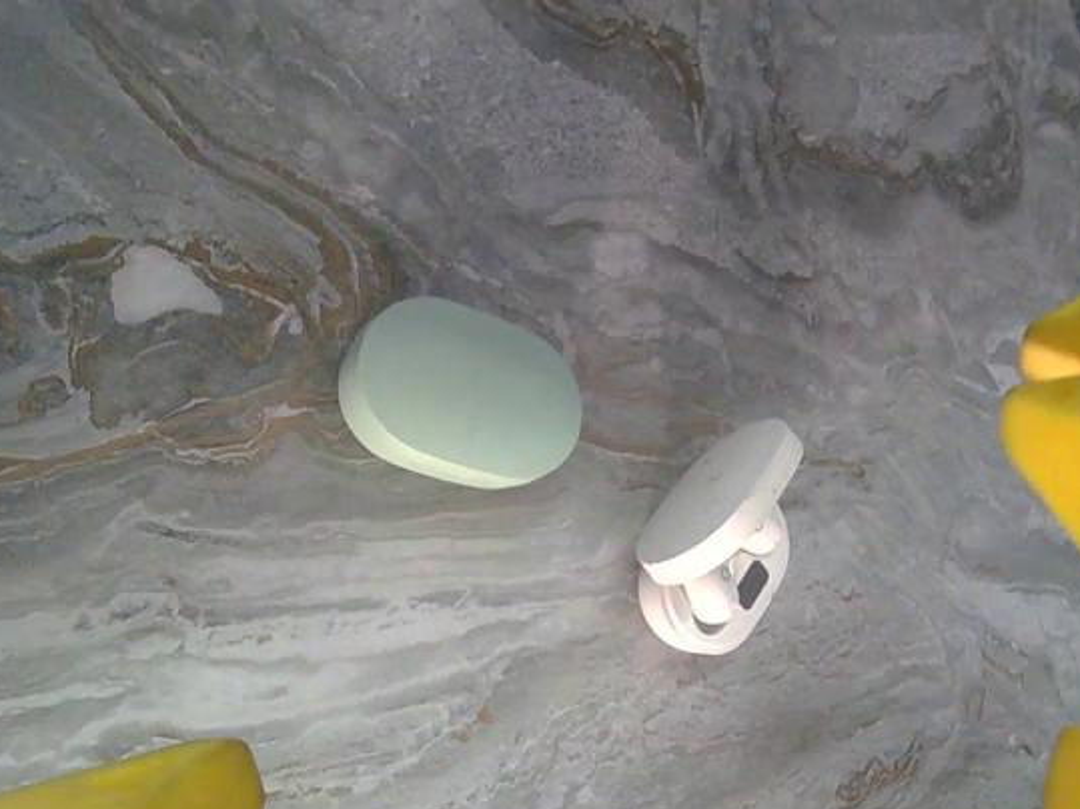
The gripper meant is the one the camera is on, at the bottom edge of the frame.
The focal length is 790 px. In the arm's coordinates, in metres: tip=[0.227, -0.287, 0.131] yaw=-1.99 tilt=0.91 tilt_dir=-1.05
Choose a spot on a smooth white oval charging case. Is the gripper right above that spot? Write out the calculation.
Smooth white oval charging case: pixel (714, 549)
Going straight down, the gripper lands at: (350, 726)
Error right in the picture ≈ 0.071 m
Error up in the picture ≈ 0.043 m
Picture right, in the arm's axes = (cos(yaw), sin(yaw)) = (cos(-1.99), sin(-1.99)) = (-0.407, -0.913)
Picture up, in the arm's axes = (-sin(yaw), cos(yaw)) = (0.913, -0.407)
Move = error right × picture right + error up × picture up = 0.071 × (-0.407, -0.913) + 0.043 × (0.913, -0.407) = (0.010, -0.082) m
Goal = tip + move = (0.227, -0.287) + (0.010, -0.082) = (0.237, -0.369) m
Distance to move = √(0.010² + (-0.082)²) = 0.083 m
Lined up (within 0.02 m)? 0.083 ≥ 0.02, so no
